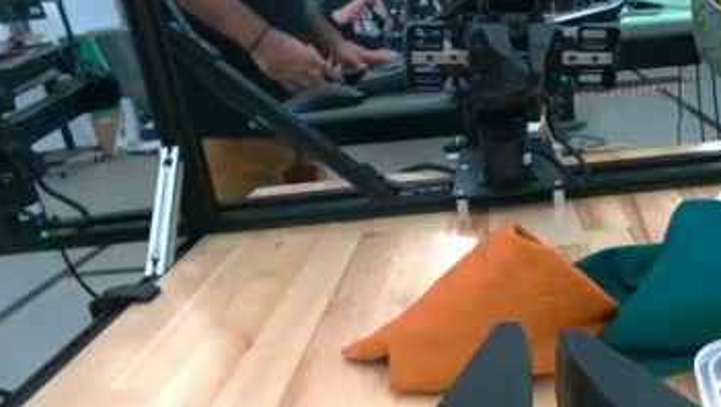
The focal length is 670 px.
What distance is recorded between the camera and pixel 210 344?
0.56m

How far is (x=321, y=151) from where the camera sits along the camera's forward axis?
0.80m

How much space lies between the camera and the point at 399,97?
3.808ft

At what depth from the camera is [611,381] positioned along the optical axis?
3.18 inches

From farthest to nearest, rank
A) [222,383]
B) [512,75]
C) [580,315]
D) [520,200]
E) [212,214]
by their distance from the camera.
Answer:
[212,214], [520,200], [512,75], [222,383], [580,315]

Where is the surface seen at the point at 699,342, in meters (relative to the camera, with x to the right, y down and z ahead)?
(0.204, 0.084, 0.373)

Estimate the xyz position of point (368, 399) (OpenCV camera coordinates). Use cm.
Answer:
(0.6, 12.8, 43.5)

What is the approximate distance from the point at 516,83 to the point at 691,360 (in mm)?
259

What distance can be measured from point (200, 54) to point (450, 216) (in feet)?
1.06

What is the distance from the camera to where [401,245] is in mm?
692

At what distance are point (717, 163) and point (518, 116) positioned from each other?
247 mm

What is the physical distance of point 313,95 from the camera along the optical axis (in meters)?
1.21

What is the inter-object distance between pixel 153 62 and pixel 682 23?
2.340 ft

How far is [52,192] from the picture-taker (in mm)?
927

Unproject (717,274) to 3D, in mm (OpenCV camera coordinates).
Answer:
(214, 42, 371)

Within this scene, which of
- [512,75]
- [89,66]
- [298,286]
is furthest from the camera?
[89,66]

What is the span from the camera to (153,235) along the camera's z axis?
75.9 cm

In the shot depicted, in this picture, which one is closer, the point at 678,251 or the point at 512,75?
the point at 678,251

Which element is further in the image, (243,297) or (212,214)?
(212,214)

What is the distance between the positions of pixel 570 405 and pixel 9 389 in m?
0.56

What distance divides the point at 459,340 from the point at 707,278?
6.17 inches

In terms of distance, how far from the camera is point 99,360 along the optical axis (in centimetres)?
56.3

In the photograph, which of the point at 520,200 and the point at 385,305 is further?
the point at 520,200
